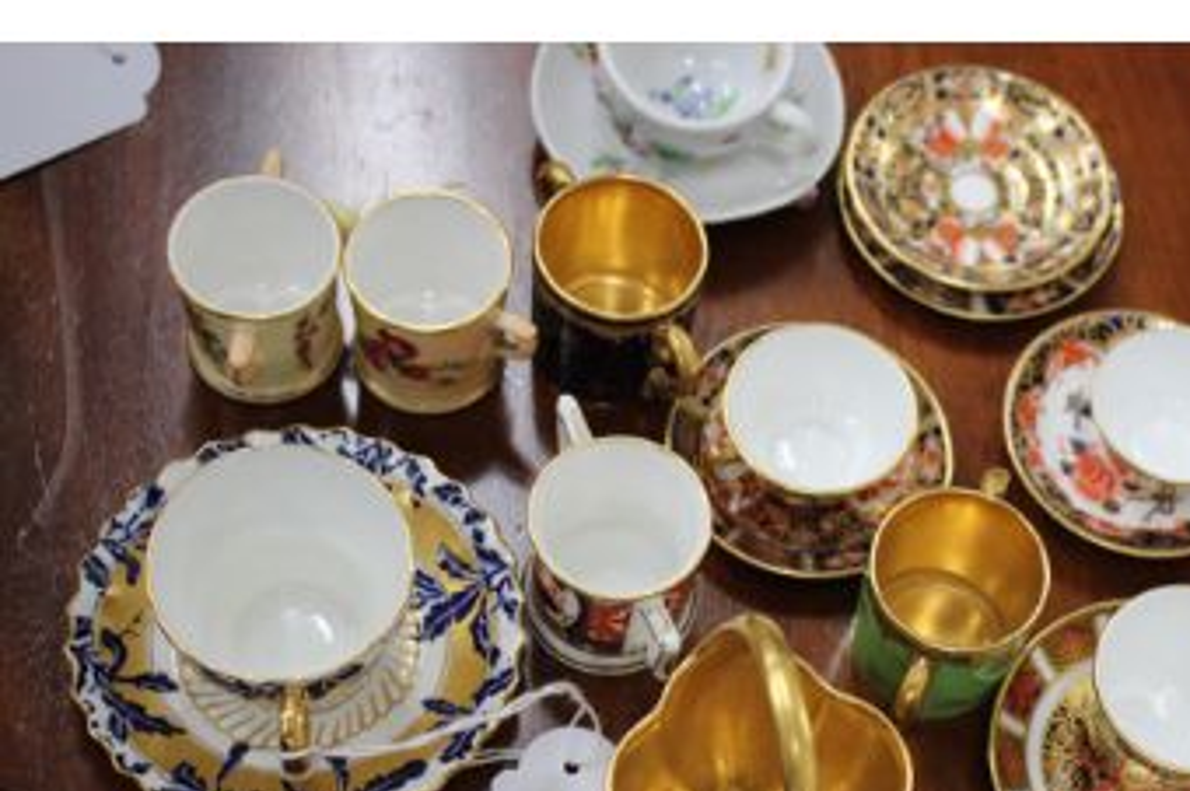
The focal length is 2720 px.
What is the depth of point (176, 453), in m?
0.727
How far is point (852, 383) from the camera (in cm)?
76.1
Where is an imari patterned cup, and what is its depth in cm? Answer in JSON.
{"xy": [281, 575], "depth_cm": 69.9}
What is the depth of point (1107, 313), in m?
0.786
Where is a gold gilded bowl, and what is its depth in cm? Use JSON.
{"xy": [757, 789], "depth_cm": 70.1}
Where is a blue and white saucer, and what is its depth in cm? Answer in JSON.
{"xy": [365, 708], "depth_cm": 69.1}
